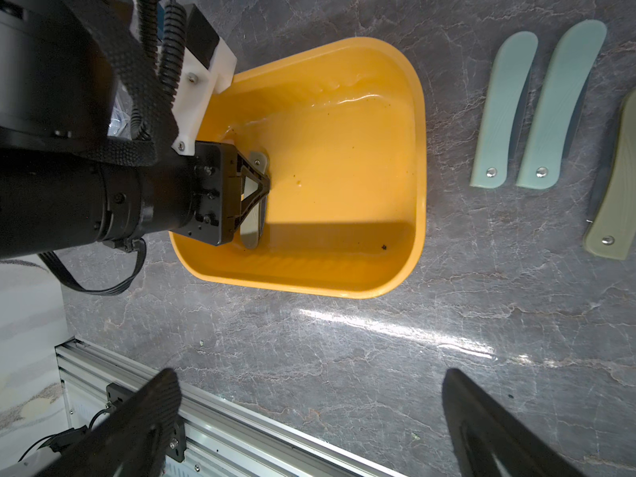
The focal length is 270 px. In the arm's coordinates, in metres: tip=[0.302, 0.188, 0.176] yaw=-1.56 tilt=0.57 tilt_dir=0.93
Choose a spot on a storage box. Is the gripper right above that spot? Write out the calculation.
Storage box: pixel (375, 284)
Going straight down, the gripper lands at: (376, 292)
Error right in the image ≈ -0.003 m
Error up in the image ≈ 0.002 m
Image right, in the arm's axes = (cos(yaw), sin(yaw)) = (cos(-1.56), sin(-1.56)) = (0.011, -1.000)
Image up, in the arm's axes = (-sin(yaw), cos(yaw)) = (1.000, 0.011)
Move = error right × image right + error up × image up = -0.003 × (0.011, -1.000) + 0.002 × (1.000, 0.011) = (0.002, 0.003) m
New position = tip + move = (0.302, 0.188) + (0.002, 0.003) = (0.304, 0.191) m
Distance to move = √(0.002² + 0.003²) = 0.004 m
Lined up (within 0.02 m)? 0.004 < 0.02, so yes
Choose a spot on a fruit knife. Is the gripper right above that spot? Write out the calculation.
Fruit knife: pixel (251, 238)
Going straight down, the gripper lands at: (376, 292)
Error right in the image ≈ -0.154 m
Error up in the image ≈ 0.016 m
Image right, in the arm's axes = (cos(yaw), sin(yaw)) = (cos(-1.56), sin(-1.56)) = (0.011, -1.000)
Image up, in the arm's axes = (-sin(yaw), cos(yaw)) = (1.000, 0.011)
Move = error right × image right + error up × image up = -0.154 × (0.011, -1.000) + 0.016 × (1.000, 0.011) = (0.014, 0.154) m
New position = tip + move = (0.302, 0.188) + (0.014, 0.154) = (0.316, 0.342) m
Distance to move = √(0.014² + 0.154²) = 0.155 m
Lined up (within 0.02 m)? 0.155 ≥ 0.02, so no
